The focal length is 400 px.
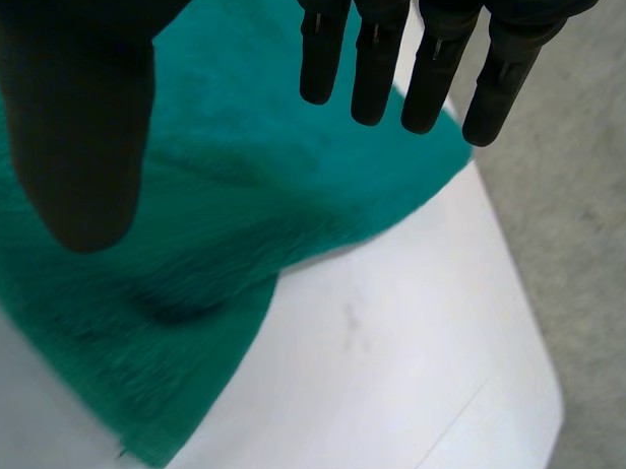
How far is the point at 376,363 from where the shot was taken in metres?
0.28

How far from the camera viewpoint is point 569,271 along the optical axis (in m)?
0.53

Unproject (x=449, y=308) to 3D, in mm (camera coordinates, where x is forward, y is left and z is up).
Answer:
(380, -129, -70)

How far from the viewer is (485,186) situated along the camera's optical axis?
578mm

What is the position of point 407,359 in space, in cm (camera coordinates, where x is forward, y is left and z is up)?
(30.4, -7.1, -9.5)

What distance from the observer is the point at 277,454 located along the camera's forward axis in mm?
204

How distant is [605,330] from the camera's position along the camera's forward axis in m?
0.51

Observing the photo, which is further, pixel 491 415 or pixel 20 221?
pixel 491 415

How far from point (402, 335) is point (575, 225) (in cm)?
34.9

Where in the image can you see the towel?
(193, 221)

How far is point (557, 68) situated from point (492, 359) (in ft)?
1.23

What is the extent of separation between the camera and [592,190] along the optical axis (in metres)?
0.50

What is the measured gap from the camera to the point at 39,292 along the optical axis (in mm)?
150

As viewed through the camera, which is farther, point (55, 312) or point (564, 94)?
point (564, 94)

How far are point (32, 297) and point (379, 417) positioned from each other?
21.2 cm

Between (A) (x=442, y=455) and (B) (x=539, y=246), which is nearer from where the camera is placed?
(A) (x=442, y=455)

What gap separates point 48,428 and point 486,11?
646 millimetres

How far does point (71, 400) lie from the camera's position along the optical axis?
0.492ft
